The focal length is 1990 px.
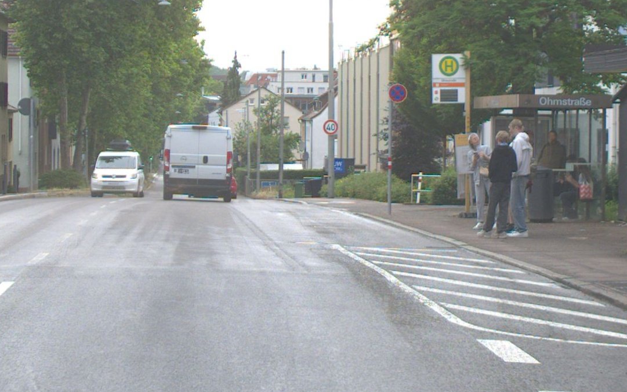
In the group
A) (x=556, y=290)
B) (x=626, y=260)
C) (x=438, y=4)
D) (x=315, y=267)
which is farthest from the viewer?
(x=438, y=4)

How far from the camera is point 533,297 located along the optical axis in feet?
68.2

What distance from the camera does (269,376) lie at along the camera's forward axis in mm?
12797

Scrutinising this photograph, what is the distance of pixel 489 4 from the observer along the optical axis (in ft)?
145

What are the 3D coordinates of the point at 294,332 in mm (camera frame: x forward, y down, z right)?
(15333, 1044, -144)

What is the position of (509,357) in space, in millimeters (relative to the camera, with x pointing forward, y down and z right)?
(14591, 1170, 1428)

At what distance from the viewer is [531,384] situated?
42.4 feet

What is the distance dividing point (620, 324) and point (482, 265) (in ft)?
27.9

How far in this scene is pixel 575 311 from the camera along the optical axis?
19412mm

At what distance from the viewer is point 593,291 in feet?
70.2

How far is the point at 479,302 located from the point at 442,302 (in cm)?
60

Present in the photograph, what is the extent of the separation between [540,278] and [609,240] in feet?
26.6

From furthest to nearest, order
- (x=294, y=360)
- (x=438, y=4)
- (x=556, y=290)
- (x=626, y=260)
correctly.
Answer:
(x=438, y=4)
(x=626, y=260)
(x=556, y=290)
(x=294, y=360)

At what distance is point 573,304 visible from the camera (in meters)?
20.2

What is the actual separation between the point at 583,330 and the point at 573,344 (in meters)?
1.30

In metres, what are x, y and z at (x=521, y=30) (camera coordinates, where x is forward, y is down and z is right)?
(45.68, -3.76, 4.74)

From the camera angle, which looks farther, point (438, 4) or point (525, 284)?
point (438, 4)

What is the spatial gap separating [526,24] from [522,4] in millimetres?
2327

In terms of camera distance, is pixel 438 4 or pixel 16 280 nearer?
pixel 16 280

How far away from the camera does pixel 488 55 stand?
142 ft

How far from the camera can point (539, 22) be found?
142 feet

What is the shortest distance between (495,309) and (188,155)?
39160 mm

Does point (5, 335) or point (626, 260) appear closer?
point (5, 335)
